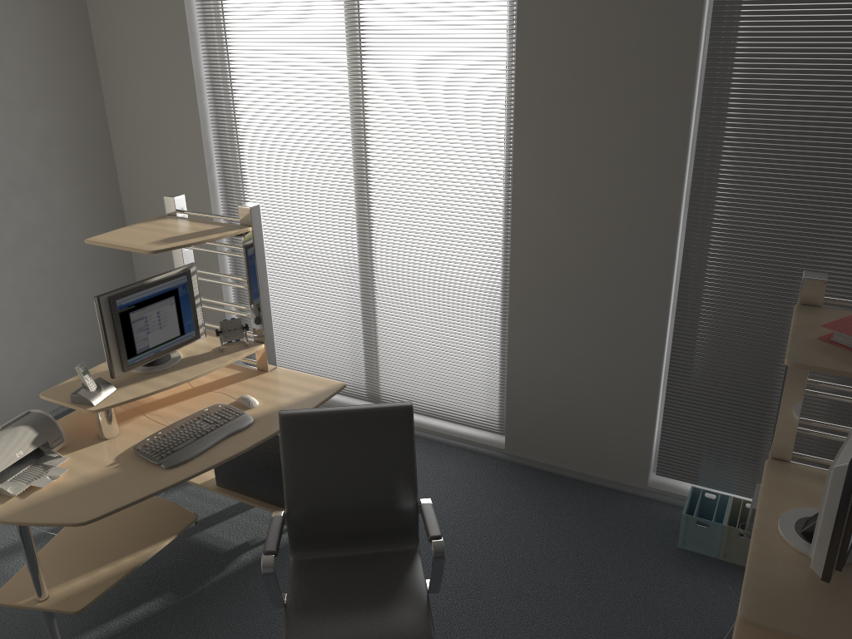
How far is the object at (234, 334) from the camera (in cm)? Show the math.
Edge pixels: (215, 330), (249, 330)
Physical size: about 16.5 cm
Size in pixels = 249 - 215 = 34 px
Focal length: about 740 px
Depth = focal length * physical size / size in pixels = 740 * 16.5 / 34 = 359.1 cm
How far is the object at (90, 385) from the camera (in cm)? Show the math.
Edge pixels: (76, 366), (113, 392)
Physical size: about 18.9 cm
Size in pixels = sqrt((113 - 76)^2 + (392 - 366)^2) = 45 px
Depth = focal length * physical size / size in pixels = 740 * 18.9 / 45 = 310.8 cm
